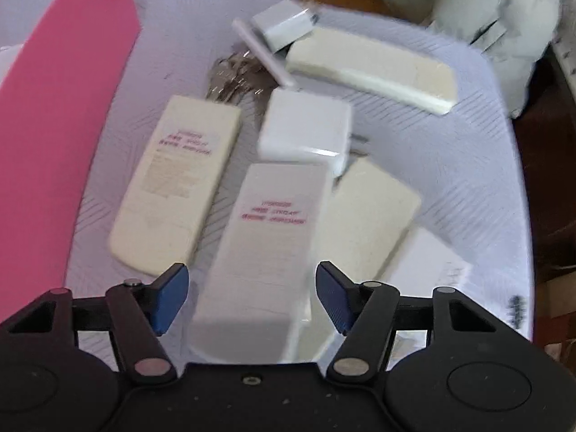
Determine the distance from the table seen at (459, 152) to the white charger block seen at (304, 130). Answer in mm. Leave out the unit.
133
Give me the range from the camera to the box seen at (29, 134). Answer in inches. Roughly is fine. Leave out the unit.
6
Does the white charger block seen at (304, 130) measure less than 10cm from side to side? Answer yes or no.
yes
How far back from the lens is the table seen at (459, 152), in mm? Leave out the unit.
227
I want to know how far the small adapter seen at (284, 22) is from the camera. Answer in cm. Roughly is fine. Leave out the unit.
23
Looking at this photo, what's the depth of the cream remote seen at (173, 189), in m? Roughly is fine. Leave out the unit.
0.21
